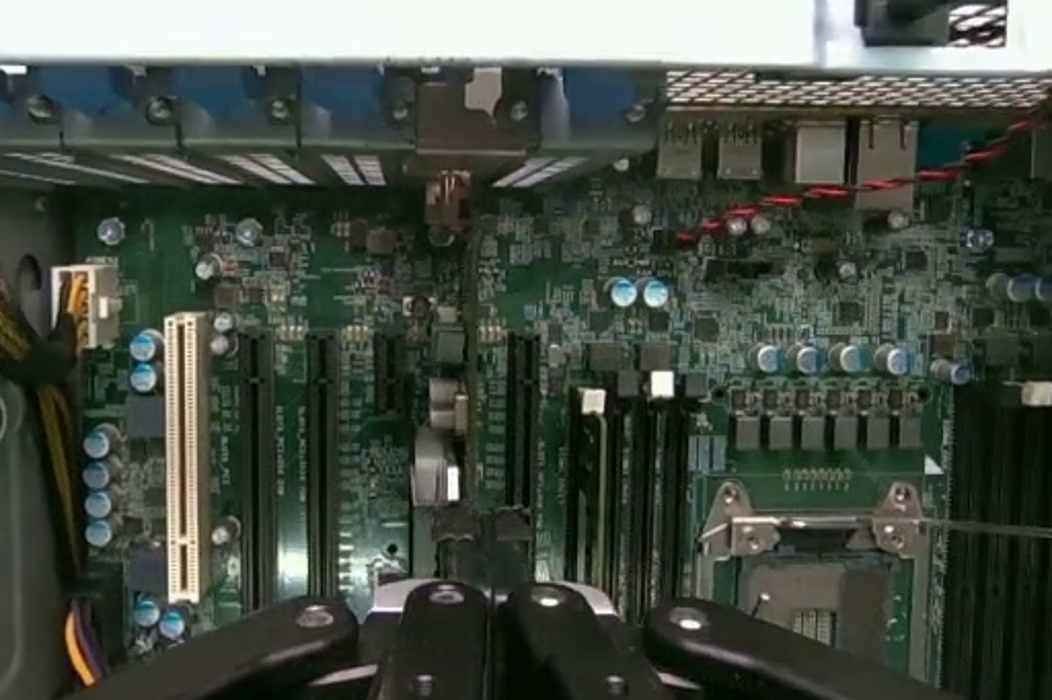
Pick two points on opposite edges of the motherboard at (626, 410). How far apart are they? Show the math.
Real size ≈ 27.4 cm
Edges: (85, 394), (956, 421)
Size in pixels = √((956 - 85)² + (421 - 394)²) = 871 px
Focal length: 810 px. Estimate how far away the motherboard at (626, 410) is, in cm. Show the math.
Depth = focal length × real size / size in pixels = 810 × 27.4 / 871 = 25.5 cm
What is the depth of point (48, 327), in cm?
23.5
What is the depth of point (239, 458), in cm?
24.8
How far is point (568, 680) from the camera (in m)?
0.086
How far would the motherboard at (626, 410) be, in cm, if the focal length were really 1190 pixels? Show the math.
Depth = focal length × real size / size in pixels = 1190 × 27.4 / 871 = 37.4 cm
